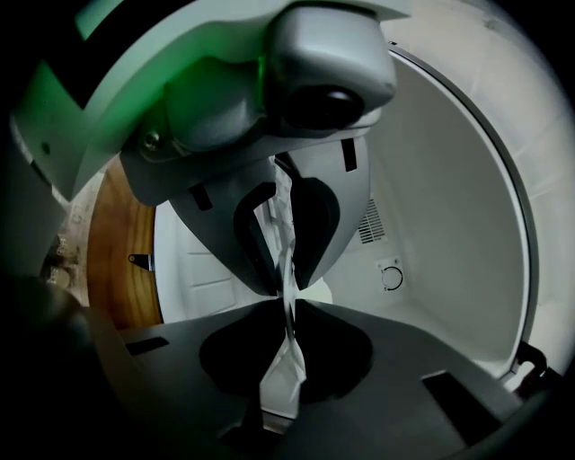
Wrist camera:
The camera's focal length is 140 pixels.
- What's nearer the camera in this picture, the point at <388, 325> or the point at <247, 257>?
- the point at <388, 325>
- Has the point at <380, 289> got more than 15 centimeters of space between it and the camera?
- yes
- Which is farther away in this picture, the point at <360, 158> or the point at <378, 300>?
- the point at <378, 300>
- From this vantage point, how far off is the point at <207, 237>?
- around 7.6 centimeters
- I'm wondering how far the point at <360, 158> is from the point at <378, 300>.
- around 25.1 centimeters
